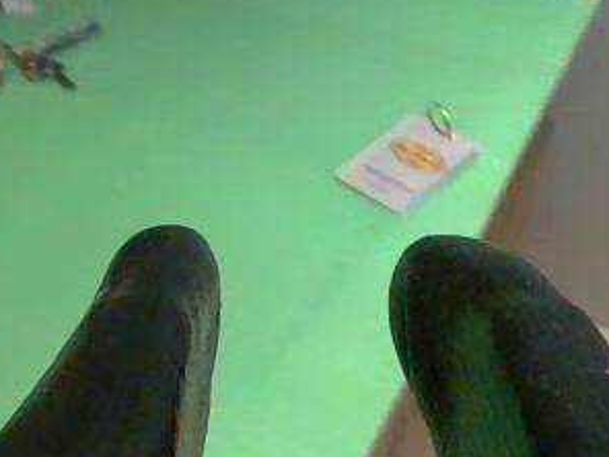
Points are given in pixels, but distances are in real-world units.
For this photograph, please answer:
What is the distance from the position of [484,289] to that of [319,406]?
12.25 inches

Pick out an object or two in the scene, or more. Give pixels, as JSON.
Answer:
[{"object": "ring", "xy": [441, 120]}]

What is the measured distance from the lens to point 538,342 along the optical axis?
0.07 metres

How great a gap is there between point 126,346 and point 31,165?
1.547 ft

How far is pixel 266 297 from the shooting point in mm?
432

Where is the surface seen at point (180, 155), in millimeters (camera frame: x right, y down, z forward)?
(-79, -46, 519)

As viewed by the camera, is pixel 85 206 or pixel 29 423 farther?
pixel 85 206

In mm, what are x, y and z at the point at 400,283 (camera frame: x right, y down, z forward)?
(12, 7, 104)

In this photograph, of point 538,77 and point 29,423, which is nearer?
point 29,423

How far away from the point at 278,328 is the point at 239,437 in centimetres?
6.4

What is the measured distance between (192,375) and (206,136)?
466mm

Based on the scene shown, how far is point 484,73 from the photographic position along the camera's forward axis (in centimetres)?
59.9

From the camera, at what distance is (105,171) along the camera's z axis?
50.8 cm

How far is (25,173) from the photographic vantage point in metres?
0.51

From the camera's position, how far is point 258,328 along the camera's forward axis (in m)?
0.42

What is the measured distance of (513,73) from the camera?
0.60m

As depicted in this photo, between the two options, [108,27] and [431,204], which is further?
[108,27]

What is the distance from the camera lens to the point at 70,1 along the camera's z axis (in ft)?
2.28
